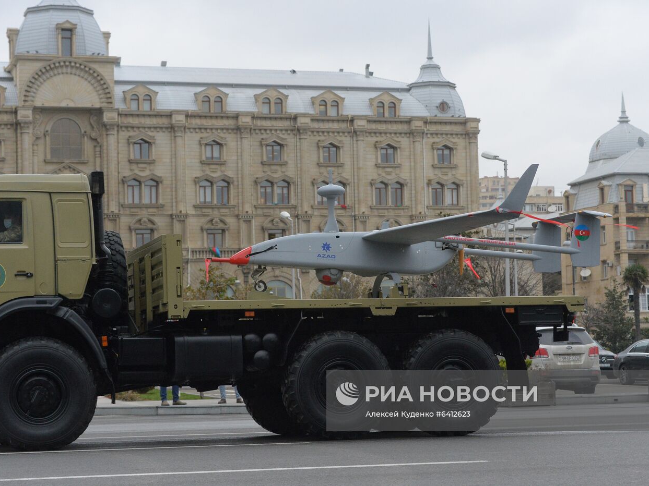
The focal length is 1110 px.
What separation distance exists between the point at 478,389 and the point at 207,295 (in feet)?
152

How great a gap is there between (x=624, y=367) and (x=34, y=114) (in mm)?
53329

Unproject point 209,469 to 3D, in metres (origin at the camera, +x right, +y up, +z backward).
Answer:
(-1.13, -2.24, -10.98)

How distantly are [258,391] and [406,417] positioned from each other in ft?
7.84

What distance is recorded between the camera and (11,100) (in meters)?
78.2

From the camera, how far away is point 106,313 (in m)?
13.7

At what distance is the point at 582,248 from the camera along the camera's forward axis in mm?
17728

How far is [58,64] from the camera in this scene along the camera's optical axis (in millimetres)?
77218

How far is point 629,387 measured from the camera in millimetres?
32641

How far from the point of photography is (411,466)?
1099 cm

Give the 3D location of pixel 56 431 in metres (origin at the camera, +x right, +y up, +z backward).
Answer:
(-3.16, -2.22, -13.08)

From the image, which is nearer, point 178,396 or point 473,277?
point 178,396

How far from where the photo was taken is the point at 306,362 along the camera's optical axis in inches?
552

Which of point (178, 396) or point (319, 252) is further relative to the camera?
point (178, 396)

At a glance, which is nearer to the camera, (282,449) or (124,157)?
(282,449)

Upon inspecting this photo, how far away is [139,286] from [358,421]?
11.5 feet

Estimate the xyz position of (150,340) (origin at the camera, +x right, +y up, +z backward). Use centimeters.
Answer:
(-217, -122, -1389)

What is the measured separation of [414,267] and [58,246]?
18.7ft

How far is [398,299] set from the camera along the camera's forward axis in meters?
14.5

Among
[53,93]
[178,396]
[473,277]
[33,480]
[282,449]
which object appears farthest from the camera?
[53,93]

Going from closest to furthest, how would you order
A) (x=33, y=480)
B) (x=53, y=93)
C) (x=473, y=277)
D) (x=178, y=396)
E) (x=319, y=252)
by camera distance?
(x=33, y=480)
(x=319, y=252)
(x=178, y=396)
(x=473, y=277)
(x=53, y=93)

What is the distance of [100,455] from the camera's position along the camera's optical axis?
12.6 meters

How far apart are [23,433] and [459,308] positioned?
5.87 m
